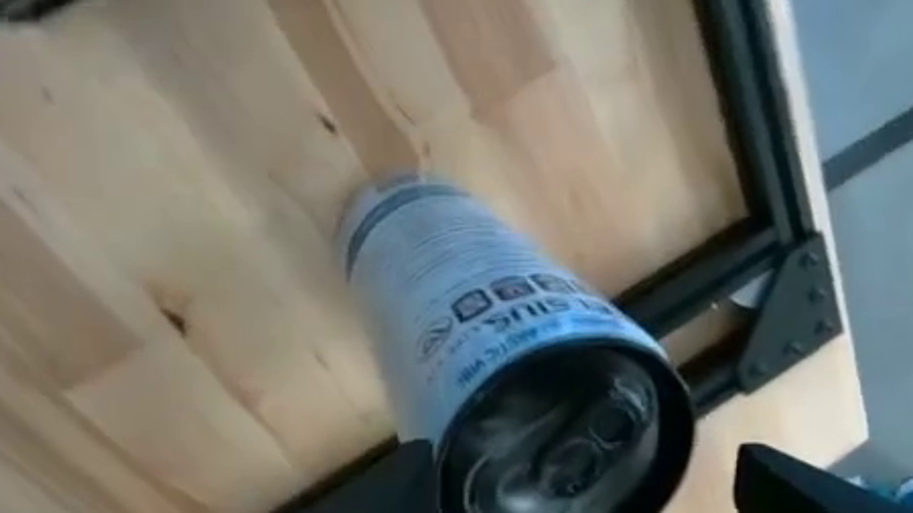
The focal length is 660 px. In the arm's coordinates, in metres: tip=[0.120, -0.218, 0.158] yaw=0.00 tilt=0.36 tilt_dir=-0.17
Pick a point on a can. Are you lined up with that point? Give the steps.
Can: at (538, 392)
Spot straight below the gripper: (561, 417)
Gap right in the picture ≈ -0.004 m
Gap up in the picture ≈ 0.006 m
Picture right, in the arm's axes = (cos(yaw), sin(yaw)) = (cos(0.00), sin(0.00)) = (1.000, 0.000)
Picture up, in the arm's axes = (-sin(yaw), cos(yaw)) = (0.000, 1.000)
Move = gap right × picture right + gap up × picture up = -0.004 × (1.000, 0.000) + 0.006 × (0.000, 1.000) = (-0.004, 0.006) m
Target = tip + move = (0.120, -0.218) + (-0.004, 0.006) = (0.116, -0.212) m
Distance to move = √((-0.004)² + 0.006²) = 0.007 m
Lined up (within 0.02 m)? 0.007 < 0.02, so yes
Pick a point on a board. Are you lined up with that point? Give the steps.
Board: at (132, 144)
Spot straight below the gripper: (561, 417)
Gap right in the picture ≈ -0.088 m
Gap up in the picture ≈ 0.038 m
Picture right, in the arm's axes = (cos(yaw), sin(yaw)) = (cos(0.00), sin(0.00)) = (1.000, 0.000)
Picture up, in the arm's axes = (-sin(yaw), cos(yaw)) = (0.000, 1.000)
Move = gap right × picture right + gap up × picture up = -0.088 × (1.000, 0.000) + 0.038 × (0.000, 1.000) = (-0.088, 0.038) m
Target = tip + move = (0.120, -0.218) + (-0.088, 0.038) = (0.032, -0.180) m
Distance to move = √((-0.088)² + 0.038²) = 0.096 m
Lined up (within 0.02 m)? 0.096 ≥ 0.02, so no
